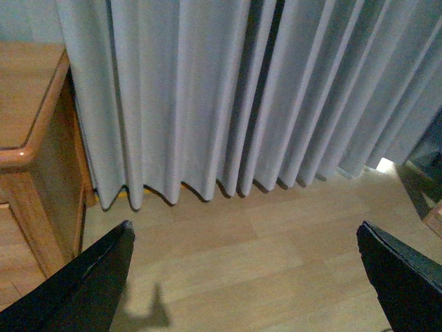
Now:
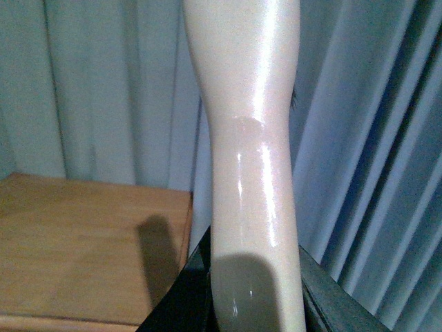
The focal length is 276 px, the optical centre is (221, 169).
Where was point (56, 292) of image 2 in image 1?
out of view
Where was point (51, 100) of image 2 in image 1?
out of view
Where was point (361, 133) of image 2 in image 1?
out of view
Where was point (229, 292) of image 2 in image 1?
moved
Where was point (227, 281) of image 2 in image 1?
moved
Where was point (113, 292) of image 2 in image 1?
out of view
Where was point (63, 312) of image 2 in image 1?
out of view
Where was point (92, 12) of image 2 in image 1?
out of view
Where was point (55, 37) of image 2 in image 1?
out of view
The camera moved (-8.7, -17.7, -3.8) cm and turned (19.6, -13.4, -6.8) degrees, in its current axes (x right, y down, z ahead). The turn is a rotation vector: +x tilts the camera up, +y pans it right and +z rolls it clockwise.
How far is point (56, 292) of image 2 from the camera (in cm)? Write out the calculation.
In image 1: out of view, so can't triangulate
Depth ≈ 44.2 cm
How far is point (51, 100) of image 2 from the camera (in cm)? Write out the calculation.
In image 1: out of view, so can't triangulate
Depth ≈ 65.1 cm
